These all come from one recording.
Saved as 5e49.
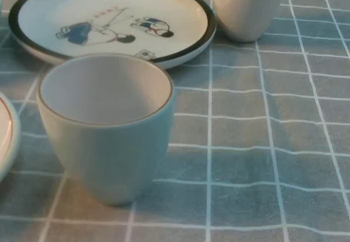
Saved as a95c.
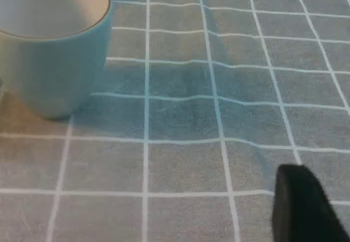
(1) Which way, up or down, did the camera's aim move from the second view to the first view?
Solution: up
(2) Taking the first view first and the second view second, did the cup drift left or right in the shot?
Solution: left
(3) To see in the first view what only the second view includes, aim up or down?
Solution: down
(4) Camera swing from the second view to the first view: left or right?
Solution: left
